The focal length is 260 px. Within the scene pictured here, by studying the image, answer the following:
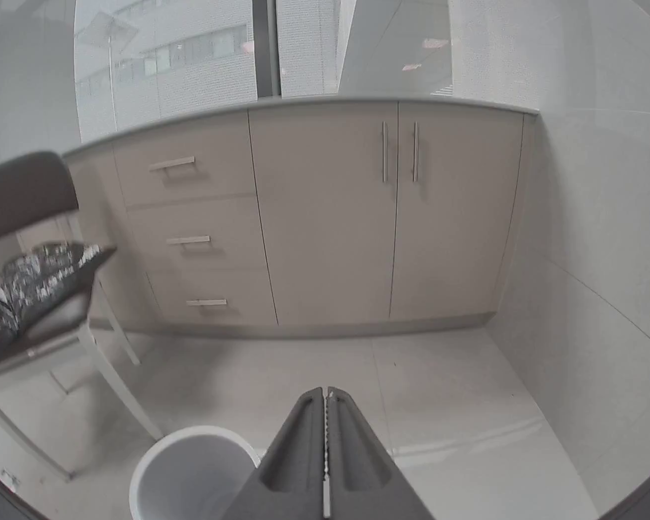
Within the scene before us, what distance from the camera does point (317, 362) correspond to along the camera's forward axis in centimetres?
85.8

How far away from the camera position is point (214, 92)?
92.2 centimetres

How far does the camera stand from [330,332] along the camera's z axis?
3.169 feet

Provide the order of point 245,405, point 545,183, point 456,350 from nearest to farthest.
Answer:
point 545,183 < point 245,405 < point 456,350

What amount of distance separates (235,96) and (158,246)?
67.9 cm

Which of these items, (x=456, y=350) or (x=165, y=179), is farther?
(x=456, y=350)

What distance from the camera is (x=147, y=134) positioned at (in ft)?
1.94

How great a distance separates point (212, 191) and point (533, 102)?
3.110 ft

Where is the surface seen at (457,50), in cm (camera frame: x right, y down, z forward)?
(57.9, -90.3, 84.9)

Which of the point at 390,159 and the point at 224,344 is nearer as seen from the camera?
the point at 390,159

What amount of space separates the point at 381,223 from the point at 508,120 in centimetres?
45.9

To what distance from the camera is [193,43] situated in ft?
2.67

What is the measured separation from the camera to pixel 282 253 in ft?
2.46

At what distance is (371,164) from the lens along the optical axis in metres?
0.63

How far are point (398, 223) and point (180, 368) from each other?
2.918 ft

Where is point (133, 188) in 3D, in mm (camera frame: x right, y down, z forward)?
(-587, -218, 663)

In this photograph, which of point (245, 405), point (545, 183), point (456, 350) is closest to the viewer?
point (545, 183)

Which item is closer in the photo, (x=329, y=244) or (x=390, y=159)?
(x=390, y=159)

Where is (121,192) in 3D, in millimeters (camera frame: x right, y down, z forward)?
(-643, -210, 669)

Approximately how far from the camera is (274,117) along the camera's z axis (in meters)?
0.58

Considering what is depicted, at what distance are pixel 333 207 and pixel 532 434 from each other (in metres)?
0.85

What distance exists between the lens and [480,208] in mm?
669

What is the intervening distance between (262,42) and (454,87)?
0.85m
